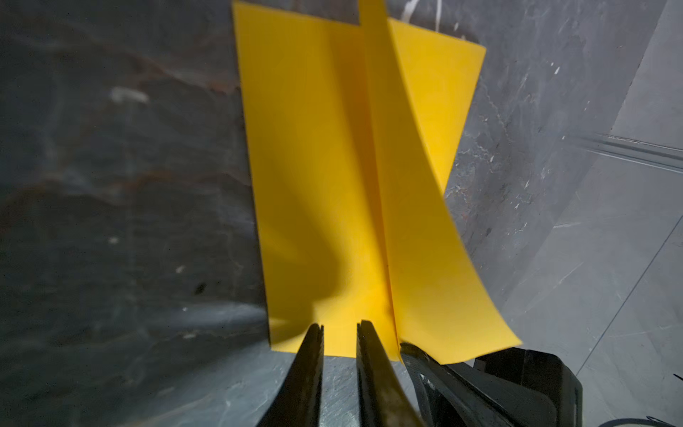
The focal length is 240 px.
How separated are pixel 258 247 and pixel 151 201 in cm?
2.8

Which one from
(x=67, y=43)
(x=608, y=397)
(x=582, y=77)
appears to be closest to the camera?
(x=67, y=43)

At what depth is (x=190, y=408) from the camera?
79 mm

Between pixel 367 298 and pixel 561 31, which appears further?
pixel 561 31

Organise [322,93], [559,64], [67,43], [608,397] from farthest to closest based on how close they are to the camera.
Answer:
[608,397] → [559,64] → [322,93] → [67,43]

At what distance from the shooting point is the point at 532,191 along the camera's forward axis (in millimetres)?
274

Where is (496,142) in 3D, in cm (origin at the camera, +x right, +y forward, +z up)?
(9.7, 14.8, 3.5)

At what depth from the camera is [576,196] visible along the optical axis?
0.64 metres

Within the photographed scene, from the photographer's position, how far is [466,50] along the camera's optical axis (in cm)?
9.1

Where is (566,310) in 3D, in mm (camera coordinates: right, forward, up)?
(570, 599, -254)

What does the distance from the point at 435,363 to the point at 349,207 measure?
0.10 m

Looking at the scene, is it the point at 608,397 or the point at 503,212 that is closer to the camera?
the point at 503,212

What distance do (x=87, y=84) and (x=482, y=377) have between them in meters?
0.17

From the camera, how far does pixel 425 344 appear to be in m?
0.12

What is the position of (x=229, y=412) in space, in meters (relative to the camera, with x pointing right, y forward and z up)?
(-0.043, 0.092, -0.076)

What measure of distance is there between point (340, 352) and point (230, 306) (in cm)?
7.5

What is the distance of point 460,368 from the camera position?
0.404 feet

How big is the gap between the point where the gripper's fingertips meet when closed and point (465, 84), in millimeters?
110

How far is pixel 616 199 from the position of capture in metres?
0.60

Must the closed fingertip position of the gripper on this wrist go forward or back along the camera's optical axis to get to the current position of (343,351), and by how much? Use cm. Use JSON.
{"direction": "forward", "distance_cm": 2.9}

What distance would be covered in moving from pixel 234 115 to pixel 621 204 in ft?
2.96

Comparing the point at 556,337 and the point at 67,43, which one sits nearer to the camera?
the point at 67,43

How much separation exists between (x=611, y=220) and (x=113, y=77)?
910 mm

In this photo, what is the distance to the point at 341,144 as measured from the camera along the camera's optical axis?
71mm

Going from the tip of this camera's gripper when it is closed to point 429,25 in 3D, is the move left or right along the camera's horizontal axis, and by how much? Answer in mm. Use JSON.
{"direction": "right", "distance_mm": 29}

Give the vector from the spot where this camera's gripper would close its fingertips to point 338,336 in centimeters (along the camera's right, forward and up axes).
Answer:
(0.0, 2.0, -0.9)

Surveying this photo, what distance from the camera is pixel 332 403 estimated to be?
0.15 meters
